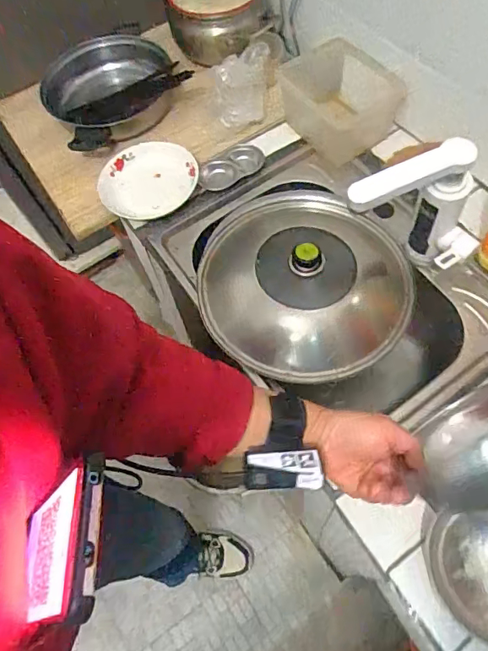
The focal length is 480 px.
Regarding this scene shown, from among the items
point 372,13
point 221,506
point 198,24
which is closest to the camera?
point 198,24

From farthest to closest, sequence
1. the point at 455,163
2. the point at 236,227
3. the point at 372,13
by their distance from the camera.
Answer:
the point at 372,13
the point at 236,227
the point at 455,163

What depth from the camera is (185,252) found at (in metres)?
0.857

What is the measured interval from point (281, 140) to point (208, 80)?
188 mm

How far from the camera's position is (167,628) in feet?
4.080

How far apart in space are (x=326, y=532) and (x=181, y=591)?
394 millimetres

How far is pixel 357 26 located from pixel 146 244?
2.779 ft

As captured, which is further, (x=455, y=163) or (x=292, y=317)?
(x=292, y=317)

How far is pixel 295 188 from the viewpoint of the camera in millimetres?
887

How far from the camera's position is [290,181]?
89.4 centimetres

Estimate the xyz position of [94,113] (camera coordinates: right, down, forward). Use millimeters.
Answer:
(-320, -459, 1014)

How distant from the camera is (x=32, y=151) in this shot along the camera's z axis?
3.030ft

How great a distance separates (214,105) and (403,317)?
579 mm

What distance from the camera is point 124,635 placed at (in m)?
1.240

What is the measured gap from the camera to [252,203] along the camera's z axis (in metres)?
0.869

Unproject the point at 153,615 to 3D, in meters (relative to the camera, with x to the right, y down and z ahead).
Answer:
(-0.224, 0.716, 1.250)

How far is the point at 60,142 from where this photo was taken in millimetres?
921

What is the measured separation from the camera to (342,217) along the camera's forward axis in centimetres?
83.4

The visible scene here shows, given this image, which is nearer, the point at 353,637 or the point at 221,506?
the point at 353,637

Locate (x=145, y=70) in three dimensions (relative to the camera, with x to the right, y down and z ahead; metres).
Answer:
(-0.210, -0.549, 1.000)

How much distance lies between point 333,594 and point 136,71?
131.1 centimetres

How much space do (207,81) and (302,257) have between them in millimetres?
460

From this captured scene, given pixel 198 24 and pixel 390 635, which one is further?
pixel 390 635
